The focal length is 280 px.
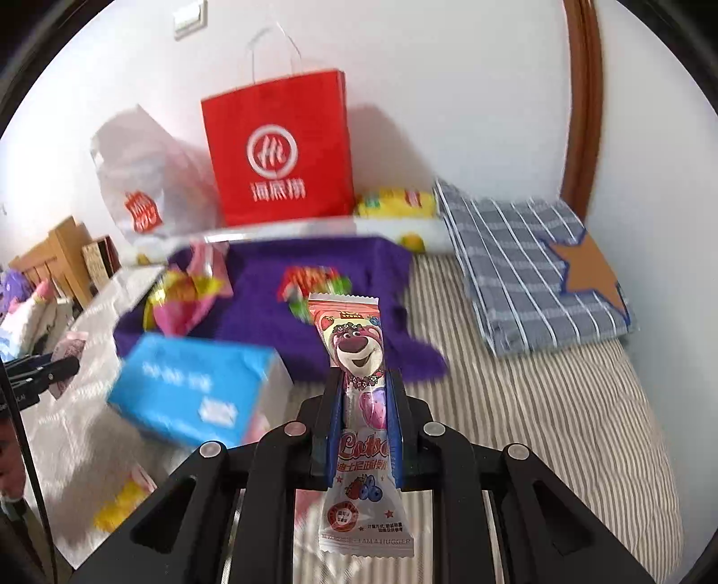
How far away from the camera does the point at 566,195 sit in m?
0.443

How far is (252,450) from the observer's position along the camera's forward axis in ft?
0.230

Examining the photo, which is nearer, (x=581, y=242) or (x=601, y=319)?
(x=601, y=319)

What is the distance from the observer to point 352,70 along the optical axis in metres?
0.359

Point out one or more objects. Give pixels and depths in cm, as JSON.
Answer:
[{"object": "bear lollipop packet", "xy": [359, 354], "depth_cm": 11.9}]

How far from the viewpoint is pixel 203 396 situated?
15.9cm

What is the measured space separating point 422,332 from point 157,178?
48.2 cm

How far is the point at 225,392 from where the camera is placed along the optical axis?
0.163m

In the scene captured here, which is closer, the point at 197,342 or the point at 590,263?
the point at 197,342

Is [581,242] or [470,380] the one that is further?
[581,242]

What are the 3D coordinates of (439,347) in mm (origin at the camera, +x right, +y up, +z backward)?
(75, -41, -268)

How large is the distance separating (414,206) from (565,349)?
32.0 cm

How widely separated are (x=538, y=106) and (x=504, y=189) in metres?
0.208

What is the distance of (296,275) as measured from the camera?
1.038 ft

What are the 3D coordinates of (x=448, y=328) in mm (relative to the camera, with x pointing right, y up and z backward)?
(89, -24, -287)

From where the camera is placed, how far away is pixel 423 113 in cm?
40.8

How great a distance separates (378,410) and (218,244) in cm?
35.5

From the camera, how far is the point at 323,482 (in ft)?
0.212
